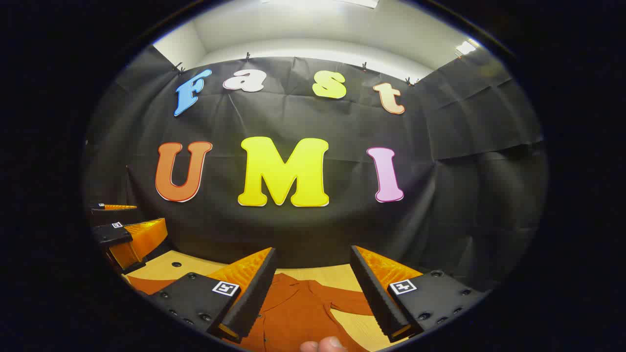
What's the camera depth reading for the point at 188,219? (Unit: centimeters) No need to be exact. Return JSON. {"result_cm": 49}
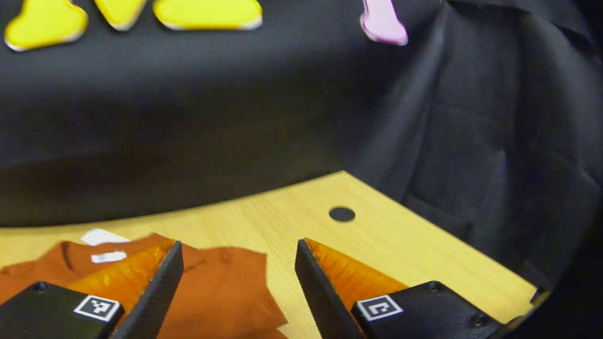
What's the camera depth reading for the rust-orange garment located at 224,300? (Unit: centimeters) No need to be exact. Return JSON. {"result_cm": 24}
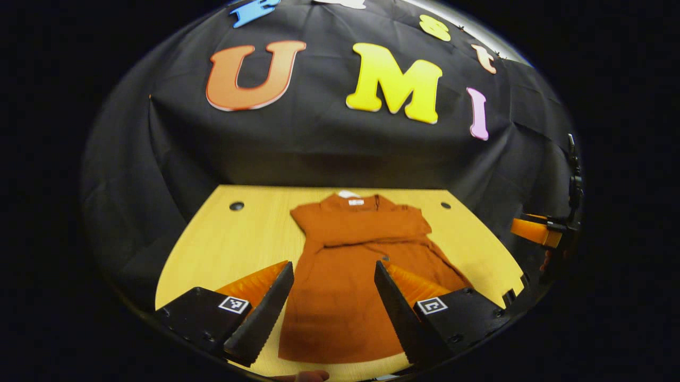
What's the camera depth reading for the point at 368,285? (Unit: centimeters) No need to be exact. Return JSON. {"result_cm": 28}
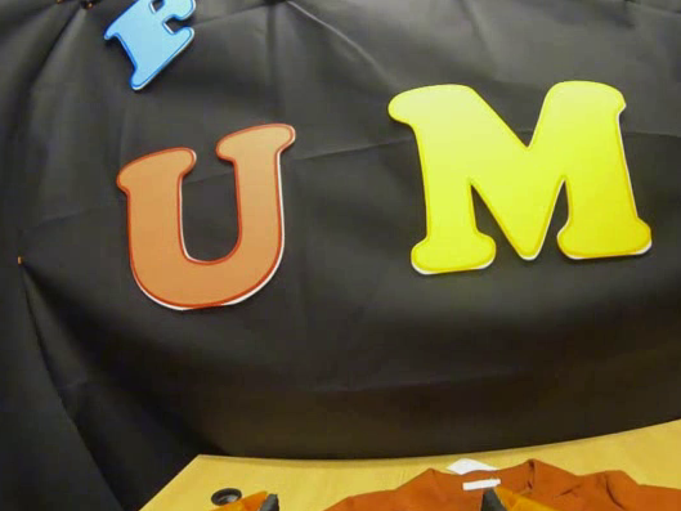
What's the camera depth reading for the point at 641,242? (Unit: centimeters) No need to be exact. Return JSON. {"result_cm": 43}
